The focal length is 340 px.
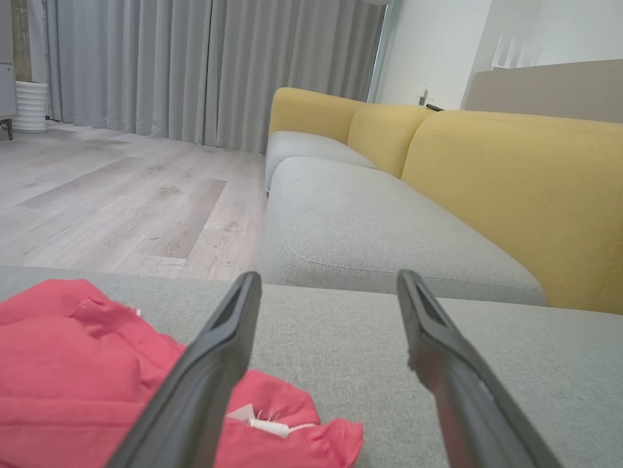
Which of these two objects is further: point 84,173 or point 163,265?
point 84,173

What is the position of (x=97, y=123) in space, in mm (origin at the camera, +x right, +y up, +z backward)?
(-1976, 1021, -3264)

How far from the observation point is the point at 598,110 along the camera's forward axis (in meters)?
1.012

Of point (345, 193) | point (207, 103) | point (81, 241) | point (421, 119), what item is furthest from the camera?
point (207, 103)

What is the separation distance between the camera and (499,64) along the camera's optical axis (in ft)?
5.459

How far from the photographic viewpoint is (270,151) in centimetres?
206.4

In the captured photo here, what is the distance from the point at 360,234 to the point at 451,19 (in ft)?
6.334

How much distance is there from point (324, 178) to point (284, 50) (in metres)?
2.672

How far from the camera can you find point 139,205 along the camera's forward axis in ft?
5.213

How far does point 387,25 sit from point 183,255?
2994mm

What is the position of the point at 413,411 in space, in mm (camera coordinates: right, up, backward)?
(74, -129, -237)

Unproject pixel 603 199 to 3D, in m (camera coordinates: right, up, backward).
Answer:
(0.576, 0.069, -0.640)

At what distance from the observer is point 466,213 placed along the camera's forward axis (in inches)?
42.10

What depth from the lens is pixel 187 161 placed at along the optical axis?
103.19 inches

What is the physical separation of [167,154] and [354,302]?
8.889 ft

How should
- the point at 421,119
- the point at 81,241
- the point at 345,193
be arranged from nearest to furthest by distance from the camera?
the point at 345,193 → the point at 81,241 → the point at 421,119

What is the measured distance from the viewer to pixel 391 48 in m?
2.964

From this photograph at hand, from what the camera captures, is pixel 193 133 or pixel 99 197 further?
pixel 193 133

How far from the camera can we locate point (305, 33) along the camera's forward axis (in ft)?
10.640

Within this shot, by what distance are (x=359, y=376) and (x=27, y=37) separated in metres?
3.359

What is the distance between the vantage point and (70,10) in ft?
9.697

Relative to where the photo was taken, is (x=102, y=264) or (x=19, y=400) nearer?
(x=19, y=400)

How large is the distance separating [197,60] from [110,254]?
2655 mm
